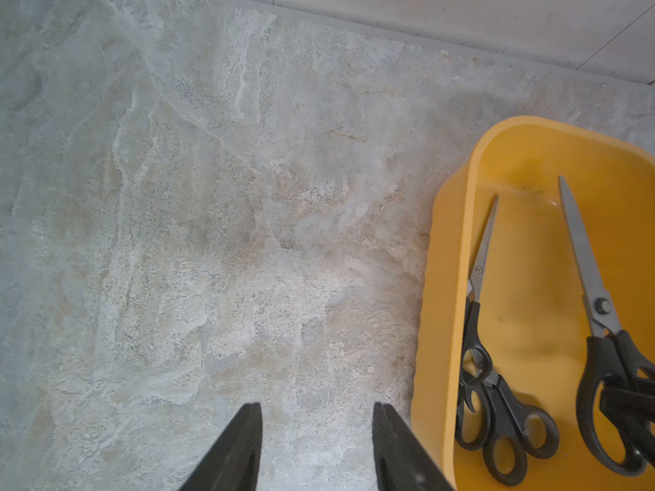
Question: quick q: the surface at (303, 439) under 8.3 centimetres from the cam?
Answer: No

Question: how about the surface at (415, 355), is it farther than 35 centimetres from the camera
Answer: No

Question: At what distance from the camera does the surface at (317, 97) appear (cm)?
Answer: Roughly 23.7 centimetres from the viewpoint.

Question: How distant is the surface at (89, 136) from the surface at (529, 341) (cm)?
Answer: Around 37.3 centimetres.

